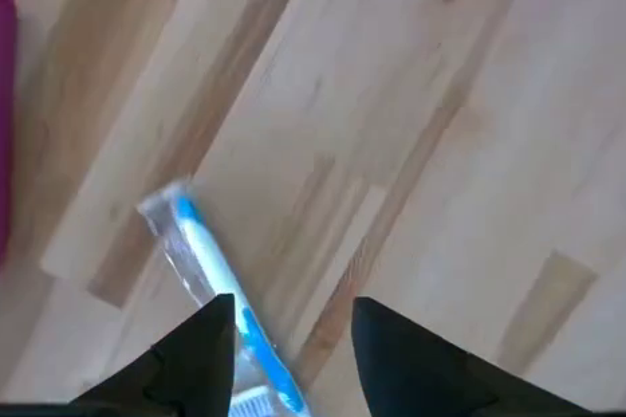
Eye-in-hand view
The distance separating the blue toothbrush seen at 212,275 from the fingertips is 11 cm.
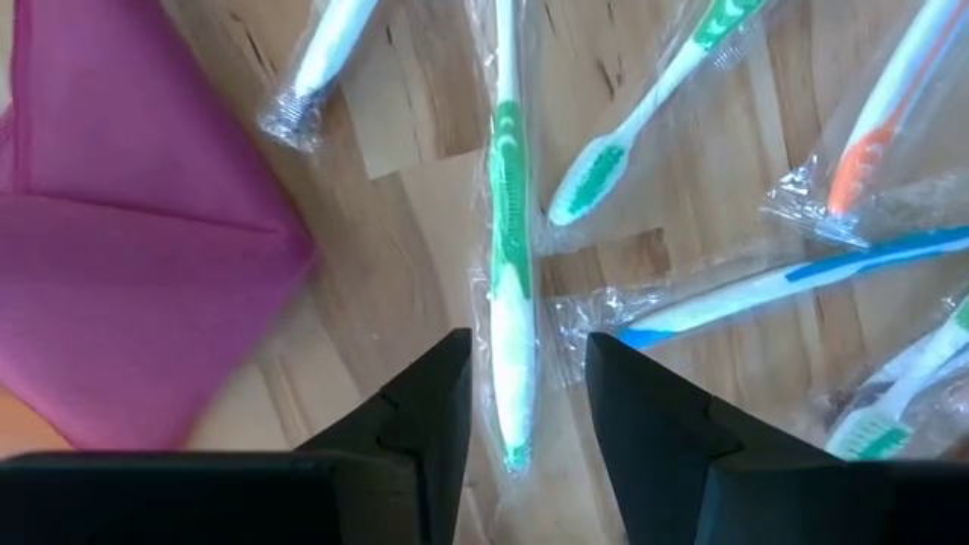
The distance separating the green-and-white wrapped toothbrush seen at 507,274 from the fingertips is 5 cm.
